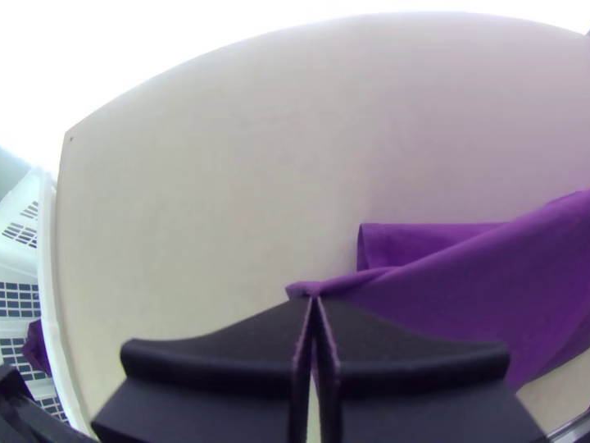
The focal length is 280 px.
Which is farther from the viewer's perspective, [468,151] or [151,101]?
[151,101]

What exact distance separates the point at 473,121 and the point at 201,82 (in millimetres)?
298

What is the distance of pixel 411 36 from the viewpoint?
270mm

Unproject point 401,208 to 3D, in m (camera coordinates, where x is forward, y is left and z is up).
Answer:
(0.220, -0.087, 0.011)

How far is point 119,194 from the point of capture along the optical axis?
0.26 metres

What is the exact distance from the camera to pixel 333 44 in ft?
0.90

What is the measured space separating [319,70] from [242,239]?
0.19 metres

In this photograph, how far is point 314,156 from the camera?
241 mm

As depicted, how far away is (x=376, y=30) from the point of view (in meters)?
0.28

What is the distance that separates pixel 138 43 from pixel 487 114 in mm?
595

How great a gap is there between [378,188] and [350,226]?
0.04 m

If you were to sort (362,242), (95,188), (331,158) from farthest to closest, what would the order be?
(95,188)
(331,158)
(362,242)

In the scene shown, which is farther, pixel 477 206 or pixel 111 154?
pixel 111 154

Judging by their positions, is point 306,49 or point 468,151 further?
point 306,49

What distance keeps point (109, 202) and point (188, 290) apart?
14.1 cm

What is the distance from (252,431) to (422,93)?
30.0cm

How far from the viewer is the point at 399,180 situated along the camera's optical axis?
0.743 feet

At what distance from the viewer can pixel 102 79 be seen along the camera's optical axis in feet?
1.42

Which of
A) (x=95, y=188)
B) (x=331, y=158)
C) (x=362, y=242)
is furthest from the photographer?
(x=95, y=188)

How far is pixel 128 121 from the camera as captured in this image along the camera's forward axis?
28.6 centimetres

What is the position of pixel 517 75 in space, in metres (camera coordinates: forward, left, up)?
(0.242, -0.282, 0.193)

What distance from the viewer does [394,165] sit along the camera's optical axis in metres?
0.23

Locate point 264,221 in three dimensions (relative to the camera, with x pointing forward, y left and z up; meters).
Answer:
(0.232, 0.025, 0.000)
